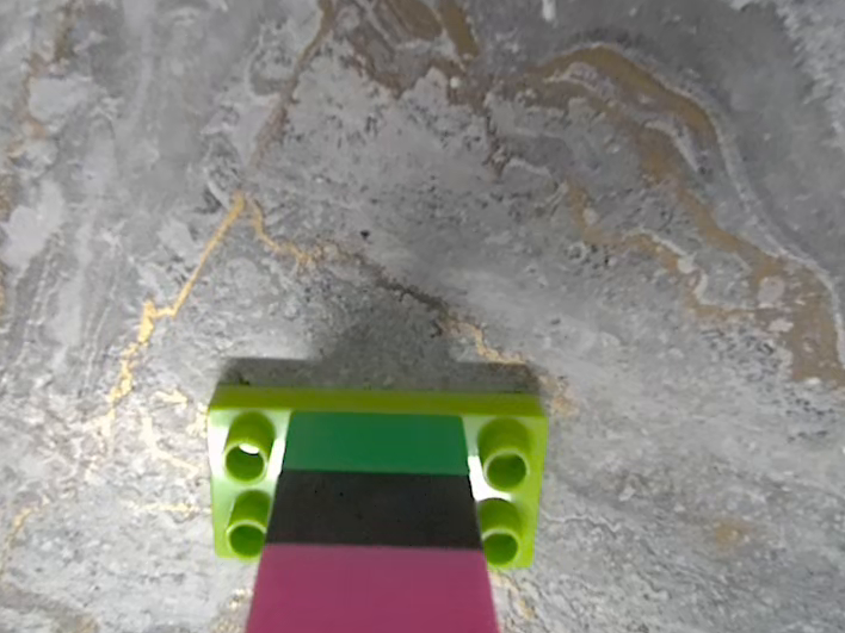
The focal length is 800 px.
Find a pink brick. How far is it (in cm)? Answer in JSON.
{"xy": [375, 625], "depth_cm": 10.1}
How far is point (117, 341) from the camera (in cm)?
15.5
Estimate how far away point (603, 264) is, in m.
0.148
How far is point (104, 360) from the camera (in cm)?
15.6
